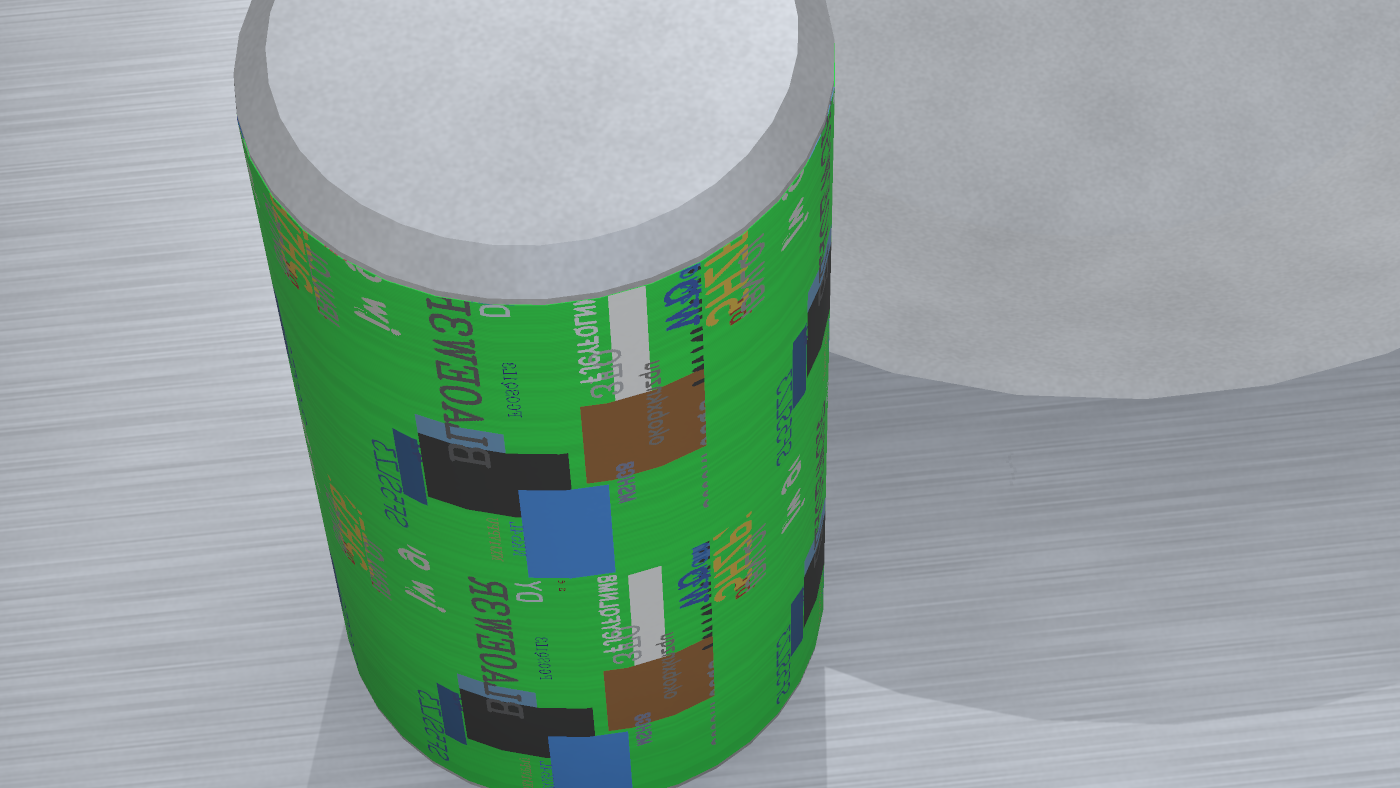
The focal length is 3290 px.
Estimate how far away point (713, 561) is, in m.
0.396
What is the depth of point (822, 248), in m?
0.373
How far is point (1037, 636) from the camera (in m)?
0.454
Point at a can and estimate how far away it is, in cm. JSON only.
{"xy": [558, 361], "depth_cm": 35.1}
